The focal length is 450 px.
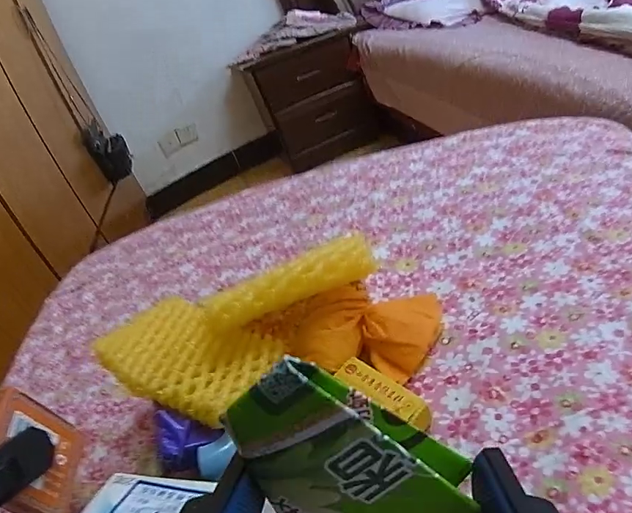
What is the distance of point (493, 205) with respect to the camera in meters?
0.26

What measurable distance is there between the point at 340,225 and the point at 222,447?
0.572 ft

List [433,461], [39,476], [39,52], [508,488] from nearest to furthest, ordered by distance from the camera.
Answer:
[508,488] < [433,461] < [39,476] < [39,52]

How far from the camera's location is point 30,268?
77.6cm

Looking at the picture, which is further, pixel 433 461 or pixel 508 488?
pixel 433 461

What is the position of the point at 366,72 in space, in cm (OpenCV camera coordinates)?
(17.6, -71.8, 163.7)

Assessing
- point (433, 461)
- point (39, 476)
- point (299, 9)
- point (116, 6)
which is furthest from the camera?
point (299, 9)

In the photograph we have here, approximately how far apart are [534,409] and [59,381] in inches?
12.44

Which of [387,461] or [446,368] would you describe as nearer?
[387,461]

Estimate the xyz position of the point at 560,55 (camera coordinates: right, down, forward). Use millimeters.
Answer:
(530, -492, 851)

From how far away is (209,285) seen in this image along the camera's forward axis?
1.007 ft

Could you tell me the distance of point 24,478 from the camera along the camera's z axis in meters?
0.13

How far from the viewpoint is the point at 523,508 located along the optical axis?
0.07 metres

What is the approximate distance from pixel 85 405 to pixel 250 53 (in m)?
1.75

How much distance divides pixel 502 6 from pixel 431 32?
0.31m

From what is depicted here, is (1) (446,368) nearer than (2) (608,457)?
No

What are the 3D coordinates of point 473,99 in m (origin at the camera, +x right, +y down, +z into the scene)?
(0.386, -0.420, 1.063)

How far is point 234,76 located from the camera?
191.0cm

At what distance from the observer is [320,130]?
1.78m

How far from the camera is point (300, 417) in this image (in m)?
0.09

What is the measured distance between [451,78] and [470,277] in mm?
1059

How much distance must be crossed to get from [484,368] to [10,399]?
19.8 centimetres

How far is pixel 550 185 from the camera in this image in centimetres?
26.3
